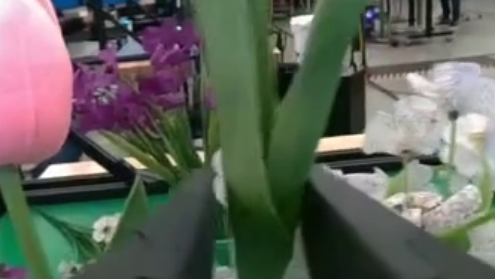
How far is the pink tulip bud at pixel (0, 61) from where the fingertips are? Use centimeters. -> 6.7 cm.
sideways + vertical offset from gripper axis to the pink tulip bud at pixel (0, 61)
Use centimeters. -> Left by 5.9 cm / up by 2.6 cm.
